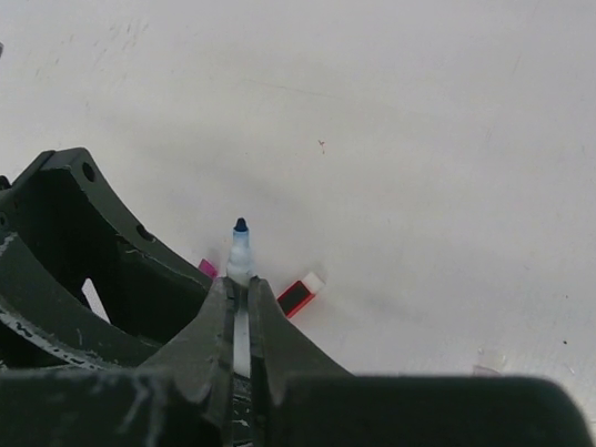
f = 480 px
Has pixel <141, 301> got more than 3 inches of space between it and the camera? -> yes
distance camera pixel <292, 219> -> Looks like 13.2 inches.
Between pixel <197, 95> and pixel <482, 255>, what's closest to the camera? -> That would be pixel <482, 255>.
If you measured from the camera, would pixel <444, 406> or pixel <539, 39> be closer? -> The closer one is pixel <444, 406>.
Find the depth of pixel <507, 145>. -> Maybe 12.0 inches.
What is the true 3D distance from pixel <292, 219> to pixel <197, 95>? -> ~5.5 inches
How far is pixel <507, 145> away from pixel <444, 406>? -> That's roughly 11.9 inches.
